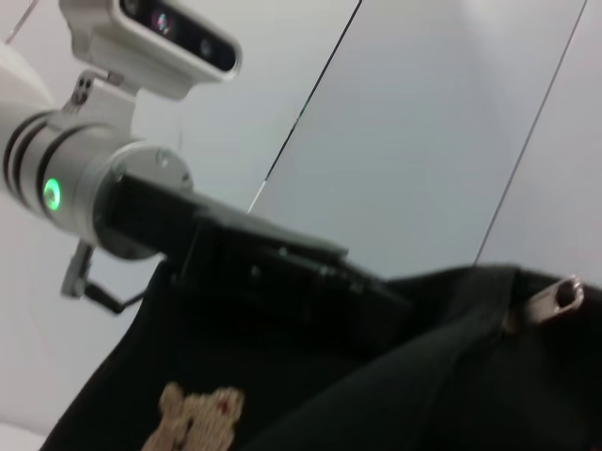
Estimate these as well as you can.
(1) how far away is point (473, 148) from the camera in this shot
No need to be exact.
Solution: 0.73 m.
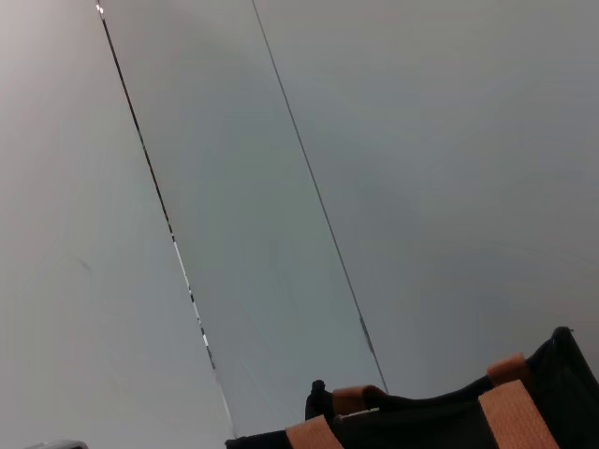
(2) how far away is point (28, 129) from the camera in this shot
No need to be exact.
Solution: 0.96 m.
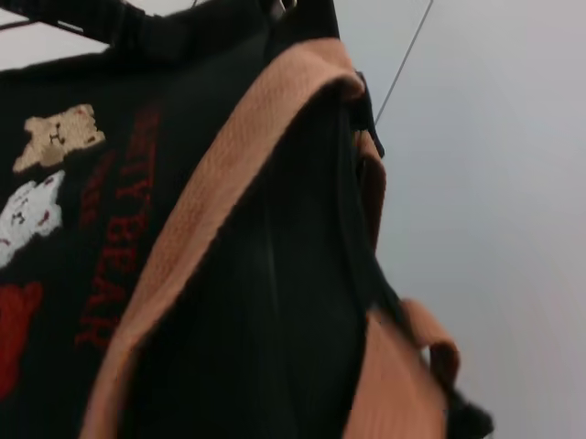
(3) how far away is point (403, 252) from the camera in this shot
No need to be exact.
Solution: 0.60 m.
